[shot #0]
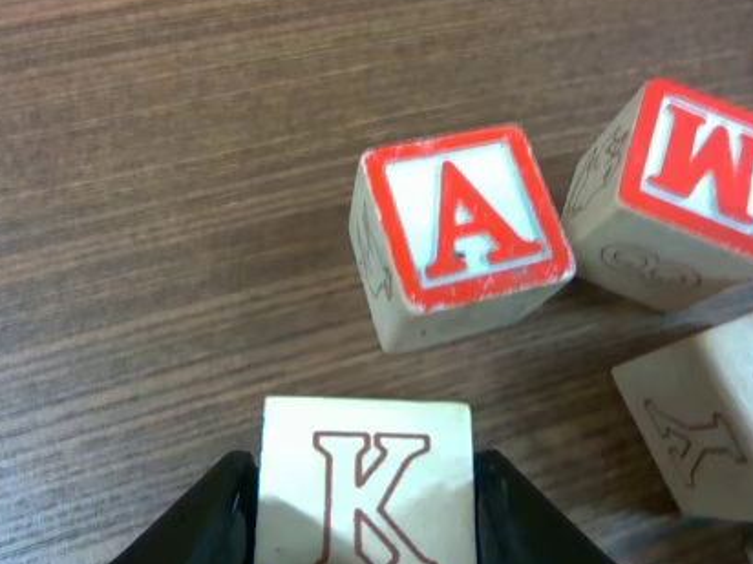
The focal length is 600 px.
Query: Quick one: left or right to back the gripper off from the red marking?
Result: Left.
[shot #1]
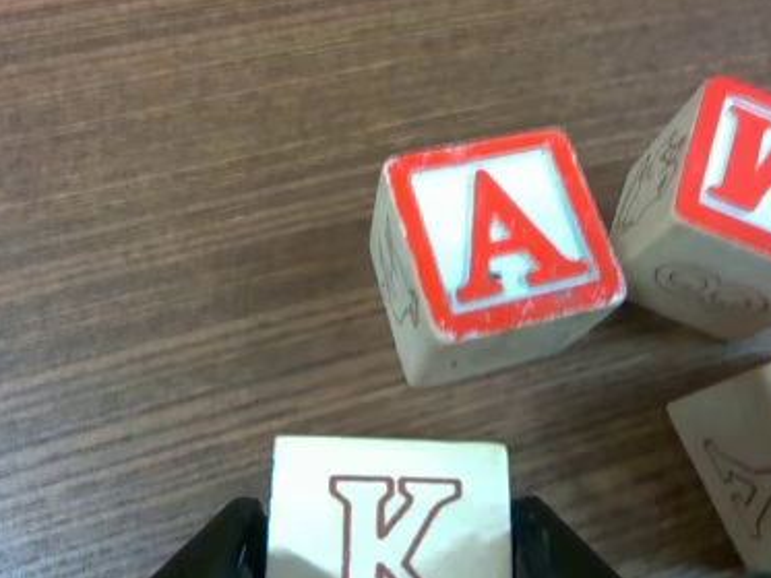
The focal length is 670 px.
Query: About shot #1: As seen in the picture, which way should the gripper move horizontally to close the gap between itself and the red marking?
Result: Right.
